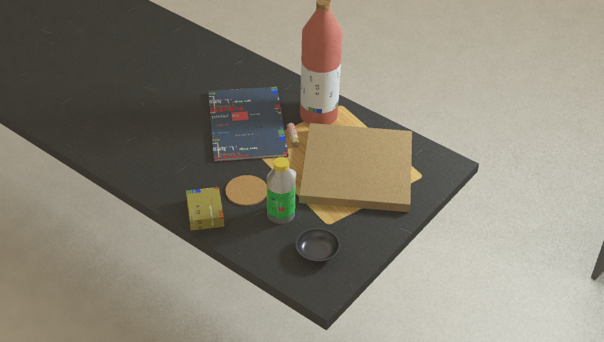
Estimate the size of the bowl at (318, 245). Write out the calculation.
Physical size ~ 8.8 cm
Endpoints: (295, 245), (340, 245)
Size in the image = 340 - 295 = 45 px
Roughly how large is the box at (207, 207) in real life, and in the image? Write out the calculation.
Physical size ~ 7.0 cm
Endpoints: (188, 210), (222, 206)
Size in the image = sqrt((222 - 188)**2 + (210 - 206)**2) = 34 px
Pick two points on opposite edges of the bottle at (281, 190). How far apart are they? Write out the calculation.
Physical size ~ 5.7 cm
Endpoints: (266, 190), (295, 190)
Size in the image = 295 - 266 = 29 px
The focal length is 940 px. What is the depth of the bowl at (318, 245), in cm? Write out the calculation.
Distance from the camera = focal length * physical size / size in the image = 940 * 8.8 / 45 = 183.8 cm
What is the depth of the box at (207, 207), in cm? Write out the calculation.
Distance from the camera = focal length * physical size / size in the image = 940 * 7.0 / 34 = 193.5 cm
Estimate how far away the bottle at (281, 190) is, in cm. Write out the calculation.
Distance from the camera = focal length * physical size / size in the image = 940 * 5.7 / 29 = 184.8 cm
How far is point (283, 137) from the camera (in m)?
2.129
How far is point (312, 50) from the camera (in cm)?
203.3
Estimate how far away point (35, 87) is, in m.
2.259
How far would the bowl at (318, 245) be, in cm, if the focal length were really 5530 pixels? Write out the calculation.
Distance from the camera = focal length * physical size / size in the image = 5530 * 8.8 / 45 = 1081.4 cm
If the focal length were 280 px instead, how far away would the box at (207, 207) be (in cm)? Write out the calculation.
Distance from the camera = focal length * physical size / size in the image = 280 * 7.0 / 34 = 57.6 cm
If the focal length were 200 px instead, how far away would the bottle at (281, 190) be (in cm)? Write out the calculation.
Distance from the camera = focal length * physical size / size in the image = 200 * 5.7 / 29 = 39.3 cm
